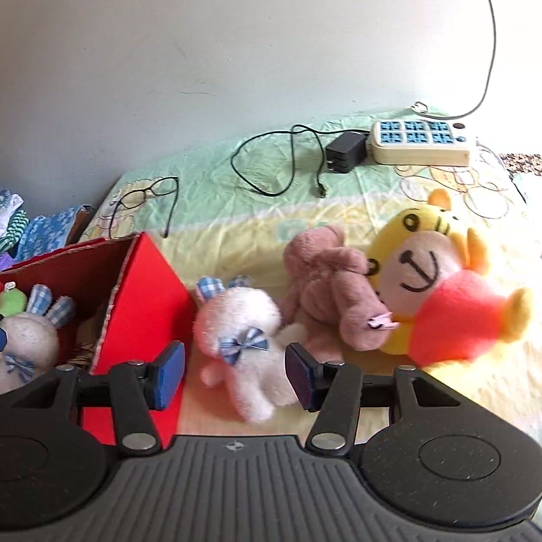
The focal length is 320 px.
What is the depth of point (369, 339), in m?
0.221
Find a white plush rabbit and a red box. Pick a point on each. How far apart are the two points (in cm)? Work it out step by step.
White plush rabbit: pixel (239, 319), depth ~ 27.2 cm
Red box: pixel (152, 311), depth ~ 28.6 cm
Offset in the image plane ~ 7.9 cm
Depth offset = 28.6 - 27.2 = 1.4 cm
Total distance = sqrt(offset in the image plane**2 + depth offset**2) = sqrt(7.9**2 + 1.4**2) = 8.0 cm
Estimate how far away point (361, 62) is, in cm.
46.9
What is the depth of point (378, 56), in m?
0.453
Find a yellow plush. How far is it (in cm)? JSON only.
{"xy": [429, 264], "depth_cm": 22.3}
